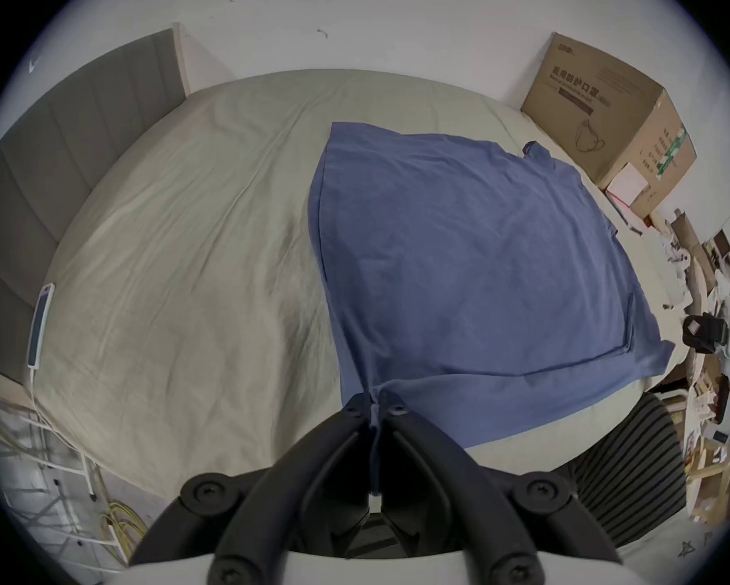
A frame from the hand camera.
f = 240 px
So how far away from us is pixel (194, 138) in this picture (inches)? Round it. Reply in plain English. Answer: Pixel (194, 138) sits 13 inches from the camera.
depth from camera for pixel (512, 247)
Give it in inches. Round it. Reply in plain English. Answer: The depth at pixel (512, 247) is 9 inches.
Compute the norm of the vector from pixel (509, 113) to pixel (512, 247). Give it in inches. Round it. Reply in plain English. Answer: The Euclidean distance from pixel (509, 113) to pixel (512, 247) measures 33 inches.
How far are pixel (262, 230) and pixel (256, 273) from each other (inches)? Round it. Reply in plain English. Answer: Measured point to point, pixel (262, 230) and pixel (256, 273) are 2 inches apart.
